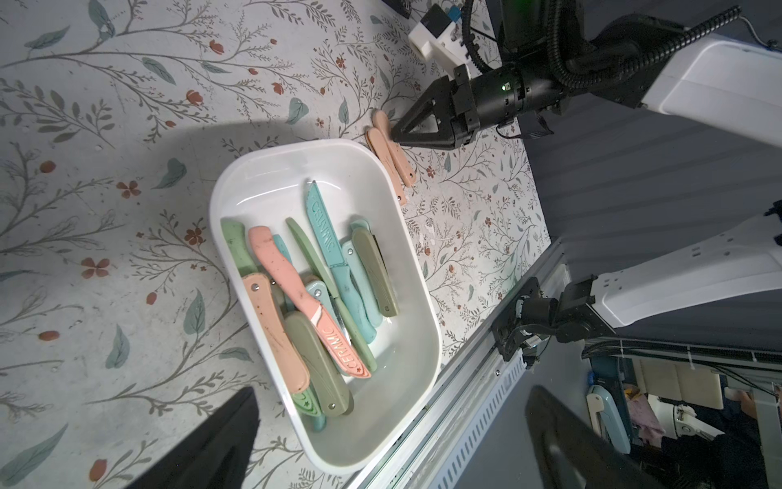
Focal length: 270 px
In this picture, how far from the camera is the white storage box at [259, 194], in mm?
252 mm
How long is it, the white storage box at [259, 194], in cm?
24.6 cm
